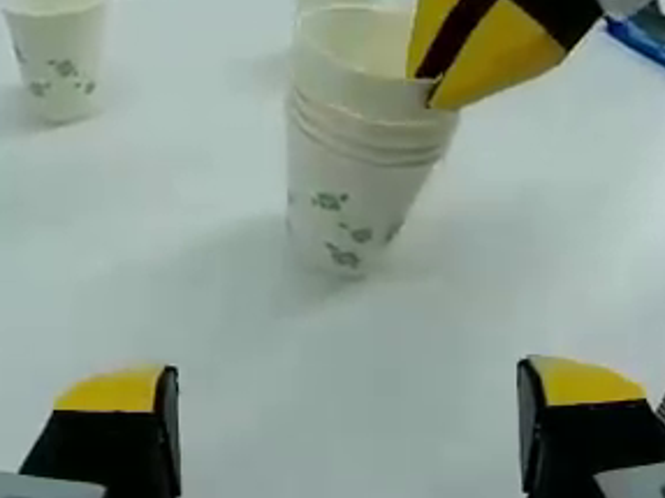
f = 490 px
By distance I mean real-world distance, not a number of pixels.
The estimated distance from the spot at pixel (550, 158) to the spot at pixel (79, 165) is 342 millimetres.
The estimated distance from the spot at pixel (107, 24) to the spot at pixel (202, 24) is 94 millimetres.
The estimated distance from the spot at pixel (26, 399) to the spot at pixel (172, 98) is 235 millimetres.
In this image, the depth of the spot at pixel (640, 140) is roughly 417 millimetres.
The picture puts the spot at pixel (172, 98) at a depth of 327 millimetres.
From the lens, the spot at pixel (550, 158) is about 362 millimetres away.
Measured from the camera, the closer of the spot at pixel (26, 399) and the spot at pixel (202, 24) is the spot at pixel (26, 399).
